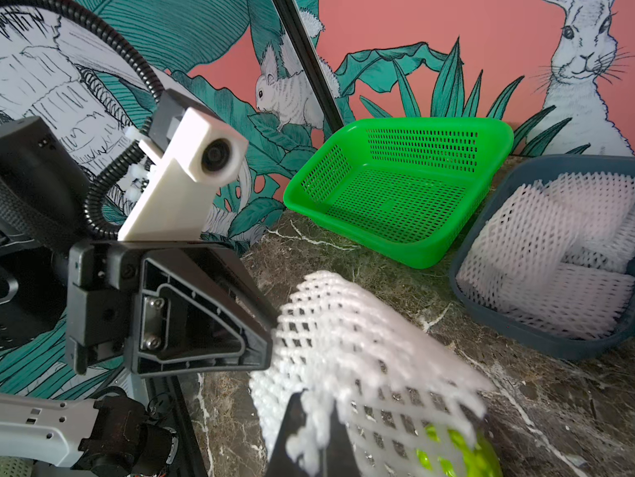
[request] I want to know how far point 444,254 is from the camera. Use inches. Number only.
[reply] 16.7
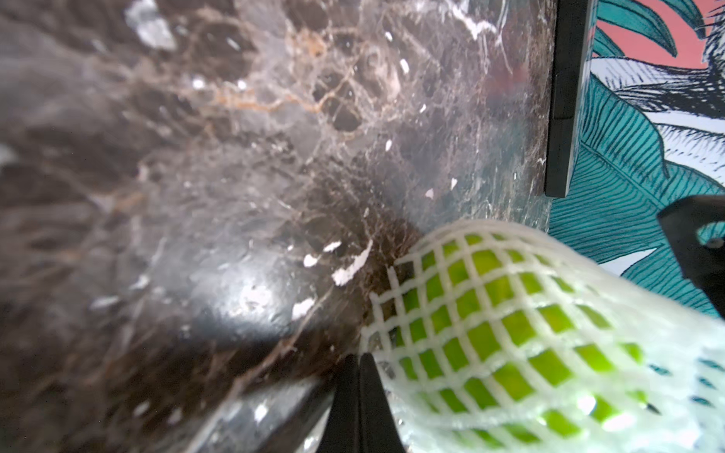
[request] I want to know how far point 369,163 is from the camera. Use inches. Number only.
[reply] 3.6
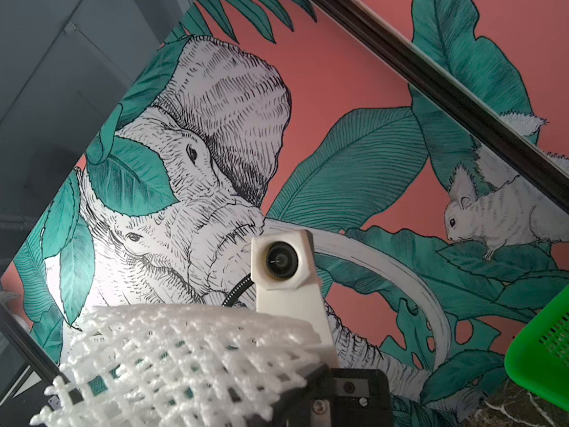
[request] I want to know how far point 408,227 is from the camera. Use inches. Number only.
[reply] 28.5
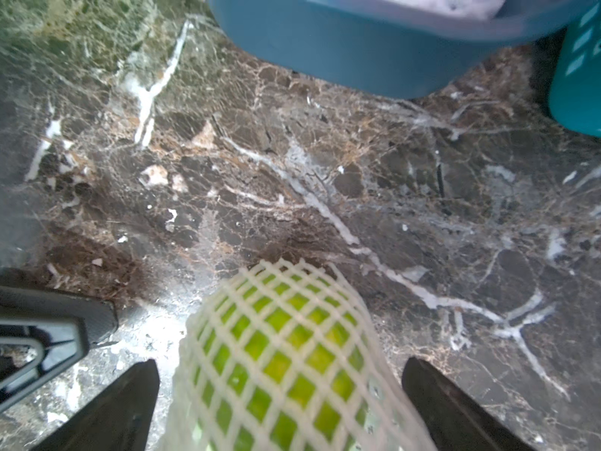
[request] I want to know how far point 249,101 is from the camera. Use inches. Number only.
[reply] 5.6
